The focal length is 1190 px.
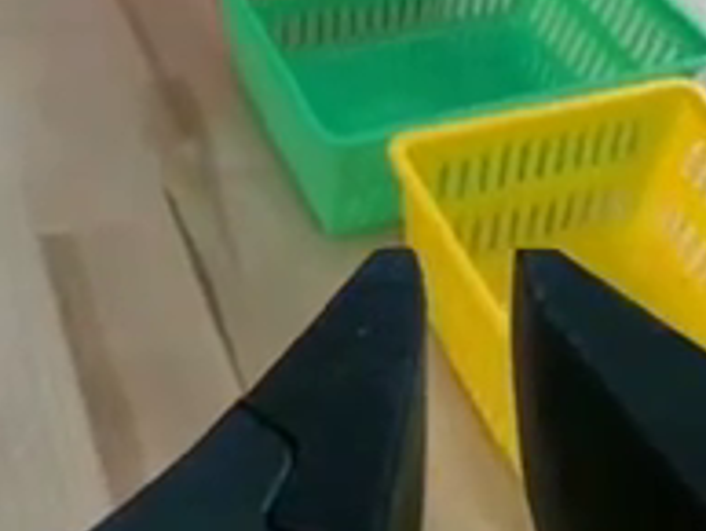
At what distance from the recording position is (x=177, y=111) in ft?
1.414

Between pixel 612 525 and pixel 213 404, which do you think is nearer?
pixel 612 525

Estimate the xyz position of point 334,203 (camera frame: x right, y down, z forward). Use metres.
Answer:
(-0.005, -0.021, 0.382)

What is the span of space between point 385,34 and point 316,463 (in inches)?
16.15

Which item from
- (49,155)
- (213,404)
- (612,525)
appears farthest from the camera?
(49,155)

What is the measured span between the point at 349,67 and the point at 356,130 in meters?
0.031

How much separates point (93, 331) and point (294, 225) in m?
0.076

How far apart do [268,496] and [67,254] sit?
1.078 ft

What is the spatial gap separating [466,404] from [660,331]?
27.7 cm

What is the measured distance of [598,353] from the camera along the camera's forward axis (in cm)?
8.3

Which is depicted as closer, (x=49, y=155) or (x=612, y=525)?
(x=612, y=525)

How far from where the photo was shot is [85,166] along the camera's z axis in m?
0.408

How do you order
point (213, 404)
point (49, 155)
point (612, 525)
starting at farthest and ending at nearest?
1. point (49, 155)
2. point (213, 404)
3. point (612, 525)

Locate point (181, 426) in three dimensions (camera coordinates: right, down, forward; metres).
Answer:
(-0.048, 0.044, 0.346)

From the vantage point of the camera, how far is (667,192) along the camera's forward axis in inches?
15.61

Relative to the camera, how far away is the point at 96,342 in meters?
0.362

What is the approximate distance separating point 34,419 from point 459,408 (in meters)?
0.121

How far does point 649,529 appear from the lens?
7.3cm

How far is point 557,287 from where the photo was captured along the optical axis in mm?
97

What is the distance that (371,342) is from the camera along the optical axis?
8.6cm

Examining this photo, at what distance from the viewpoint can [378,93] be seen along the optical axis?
45.6 cm

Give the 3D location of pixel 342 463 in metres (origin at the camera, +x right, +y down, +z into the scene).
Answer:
(-0.001, 0.011, 0.068)
